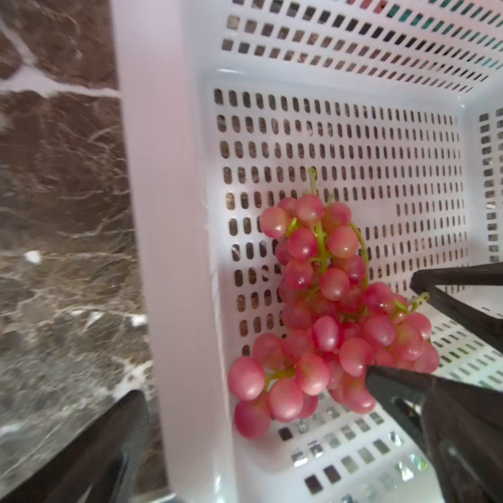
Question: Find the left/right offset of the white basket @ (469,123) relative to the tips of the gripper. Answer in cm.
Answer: 19.8 centimeters to the right

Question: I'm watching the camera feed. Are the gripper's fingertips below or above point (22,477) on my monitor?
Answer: Above

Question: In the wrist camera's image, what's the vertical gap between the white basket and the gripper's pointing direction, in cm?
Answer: 6.1 centimeters up

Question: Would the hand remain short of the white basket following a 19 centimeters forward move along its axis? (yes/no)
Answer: Yes

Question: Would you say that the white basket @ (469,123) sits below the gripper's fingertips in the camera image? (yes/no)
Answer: No

